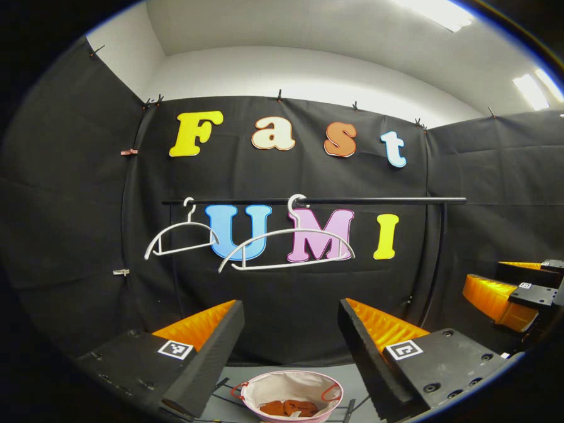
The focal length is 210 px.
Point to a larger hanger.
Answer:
(286, 248)

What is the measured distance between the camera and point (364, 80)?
4.380 ft

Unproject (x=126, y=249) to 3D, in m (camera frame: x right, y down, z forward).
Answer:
(-0.887, 0.247, 0.870)

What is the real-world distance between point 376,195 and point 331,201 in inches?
28.63

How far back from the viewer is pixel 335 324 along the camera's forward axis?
1.004 m

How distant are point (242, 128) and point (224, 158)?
23.7cm

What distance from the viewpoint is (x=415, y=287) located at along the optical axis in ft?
3.535

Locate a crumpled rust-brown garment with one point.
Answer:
(289, 408)

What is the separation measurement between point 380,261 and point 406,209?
39.7 centimetres

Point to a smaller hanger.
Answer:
(180, 240)

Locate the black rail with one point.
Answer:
(367, 201)

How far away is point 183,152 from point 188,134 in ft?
0.434

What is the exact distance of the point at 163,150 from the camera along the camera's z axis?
976mm

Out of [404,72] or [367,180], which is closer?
[367,180]

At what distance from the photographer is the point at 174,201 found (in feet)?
2.183

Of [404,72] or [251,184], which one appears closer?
[251,184]

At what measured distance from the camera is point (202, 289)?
0.965 metres

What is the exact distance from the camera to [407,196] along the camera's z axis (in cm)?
107.8

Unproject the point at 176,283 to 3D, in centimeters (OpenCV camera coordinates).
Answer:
(-58.6, 45.1, 93.7)

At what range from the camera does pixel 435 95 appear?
4.396 ft

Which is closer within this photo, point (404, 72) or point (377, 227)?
point (377, 227)
